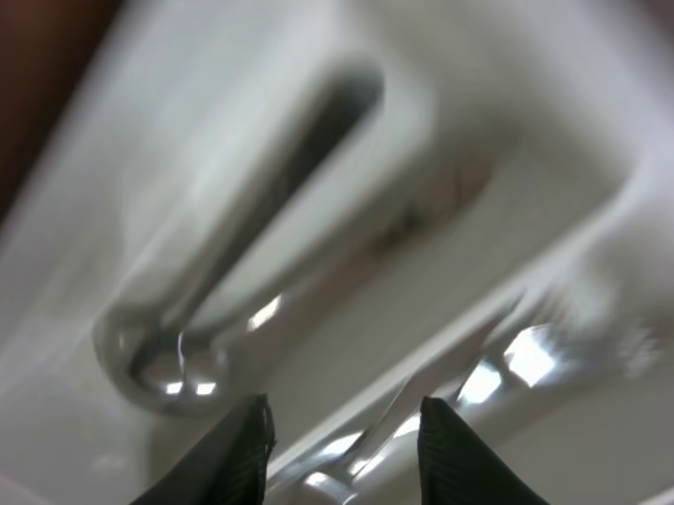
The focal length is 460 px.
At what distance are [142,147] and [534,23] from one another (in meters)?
0.143

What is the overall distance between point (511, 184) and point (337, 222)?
0.065 metres

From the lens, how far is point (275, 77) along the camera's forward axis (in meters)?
0.158

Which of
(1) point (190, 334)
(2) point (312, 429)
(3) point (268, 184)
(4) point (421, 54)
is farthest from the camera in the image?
(2) point (312, 429)

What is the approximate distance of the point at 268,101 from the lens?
6.32 inches

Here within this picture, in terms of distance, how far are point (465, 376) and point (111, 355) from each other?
0.162 meters

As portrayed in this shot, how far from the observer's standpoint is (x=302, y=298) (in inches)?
7.51

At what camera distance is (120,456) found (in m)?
0.222

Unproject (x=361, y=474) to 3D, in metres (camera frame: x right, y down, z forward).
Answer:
(0.013, 0.114, 0.233)

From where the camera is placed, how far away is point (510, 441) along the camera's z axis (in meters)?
0.208

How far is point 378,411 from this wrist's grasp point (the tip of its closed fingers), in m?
0.129

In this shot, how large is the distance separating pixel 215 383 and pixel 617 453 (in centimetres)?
17.7

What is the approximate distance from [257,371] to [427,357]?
0.077 metres

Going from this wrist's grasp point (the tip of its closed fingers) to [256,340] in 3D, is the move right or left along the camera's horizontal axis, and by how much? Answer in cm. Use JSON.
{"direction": "left", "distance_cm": 3.6}

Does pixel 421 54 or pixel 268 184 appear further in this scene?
pixel 268 184

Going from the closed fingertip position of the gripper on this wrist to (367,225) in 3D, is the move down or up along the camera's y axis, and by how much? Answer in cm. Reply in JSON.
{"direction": "up", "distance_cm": 4.5}

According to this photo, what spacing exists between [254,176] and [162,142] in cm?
3.6

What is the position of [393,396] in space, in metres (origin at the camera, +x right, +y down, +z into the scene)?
(0.026, 0.067, 0.211)

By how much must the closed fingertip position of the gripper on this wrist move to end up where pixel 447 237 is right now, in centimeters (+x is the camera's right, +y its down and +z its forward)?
(4.2, -4.0, 7.9)

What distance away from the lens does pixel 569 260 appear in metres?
0.174

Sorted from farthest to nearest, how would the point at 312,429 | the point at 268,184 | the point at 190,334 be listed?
the point at 312,429
the point at 190,334
the point at 268,184

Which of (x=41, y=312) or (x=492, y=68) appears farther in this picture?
(x=41, y=312)

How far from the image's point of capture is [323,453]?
23.1cm

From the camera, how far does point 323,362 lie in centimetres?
20.5

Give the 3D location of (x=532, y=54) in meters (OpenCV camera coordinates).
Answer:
(0.064, -0.065, 0.147)

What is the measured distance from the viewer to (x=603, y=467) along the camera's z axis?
0.190 metres

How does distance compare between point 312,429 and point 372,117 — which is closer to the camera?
point 372,117
